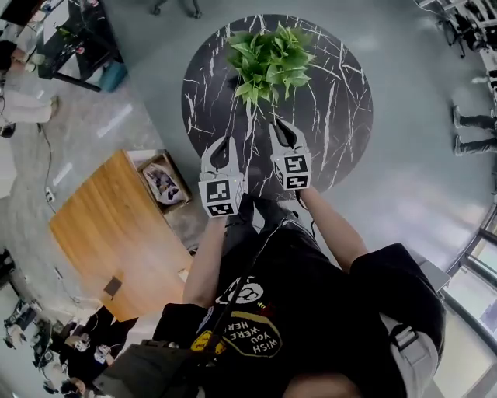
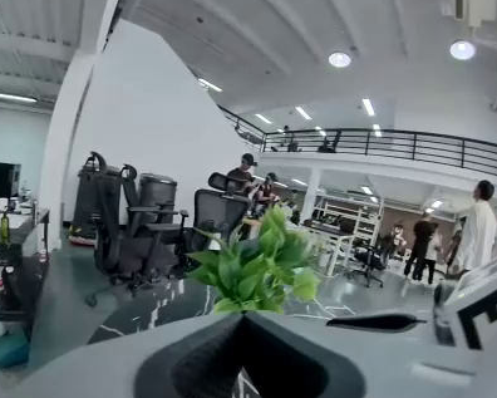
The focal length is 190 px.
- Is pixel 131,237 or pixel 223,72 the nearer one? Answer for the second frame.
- pixel 131,237
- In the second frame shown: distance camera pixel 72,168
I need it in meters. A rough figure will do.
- 2.2 m
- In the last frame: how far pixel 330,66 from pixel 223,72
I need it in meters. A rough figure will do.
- 4.2 m
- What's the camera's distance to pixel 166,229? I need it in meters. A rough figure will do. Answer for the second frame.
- 1.2 m
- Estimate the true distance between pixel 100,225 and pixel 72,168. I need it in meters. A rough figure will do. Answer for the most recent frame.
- 2.1 m
